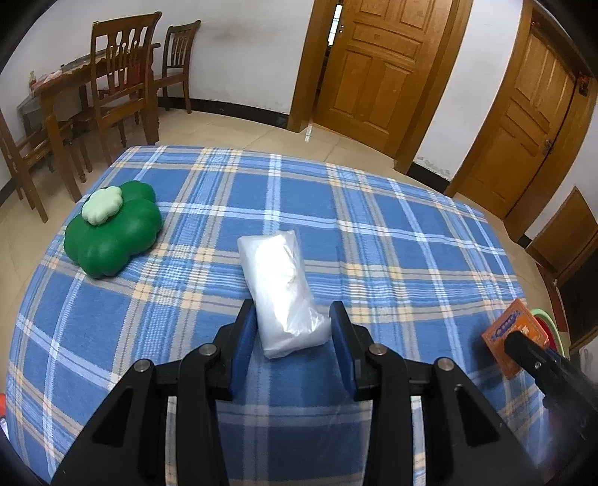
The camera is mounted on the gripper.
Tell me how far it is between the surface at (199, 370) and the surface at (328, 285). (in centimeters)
11.2
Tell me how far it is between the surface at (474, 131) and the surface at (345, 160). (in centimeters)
99.7
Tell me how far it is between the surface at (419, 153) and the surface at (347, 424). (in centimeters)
173.2
